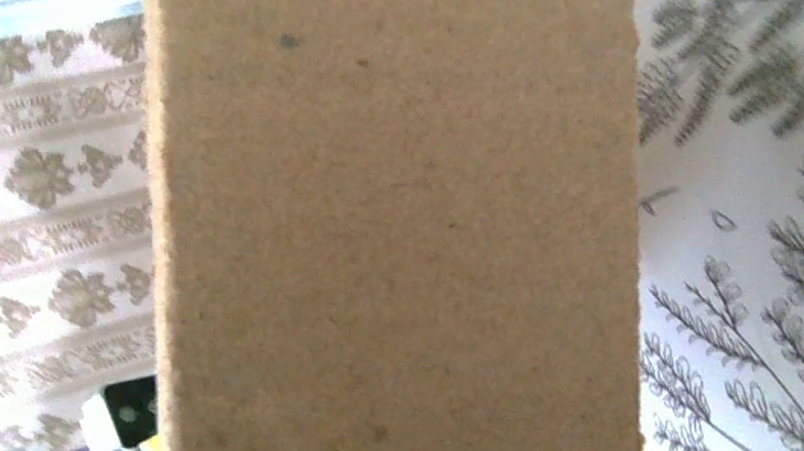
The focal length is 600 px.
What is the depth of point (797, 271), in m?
0.078
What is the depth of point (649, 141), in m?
0.099
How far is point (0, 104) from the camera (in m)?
0.654
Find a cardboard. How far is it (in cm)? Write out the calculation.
Pixel: (394, 132)
Edge pixels: (158, 316), (635, 311)
Size in pixels = sqrt((635 - 158)^2 + (316 - 311)^2) = 477 px
Physical size ≈ 4.2 cm
Distance = focal length * physical size / size in pixels = 600 * 4.2 / 477 = 5.3 cm
